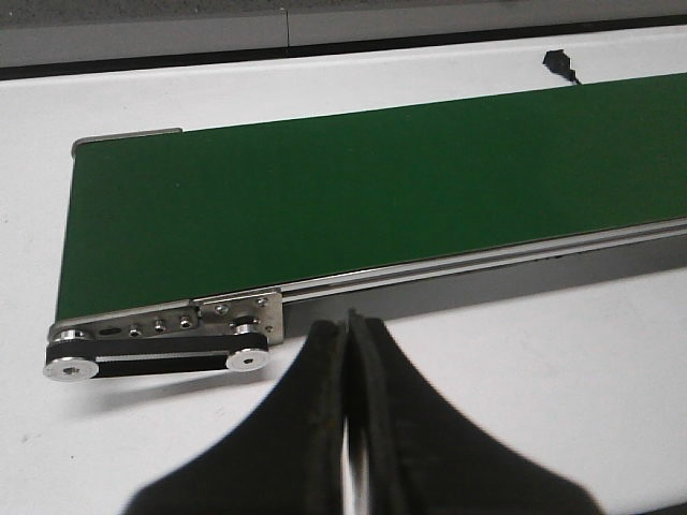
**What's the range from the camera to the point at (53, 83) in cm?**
53.9 cm

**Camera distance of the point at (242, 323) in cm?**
33.2 cm

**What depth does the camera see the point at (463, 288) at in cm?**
40.7 cm

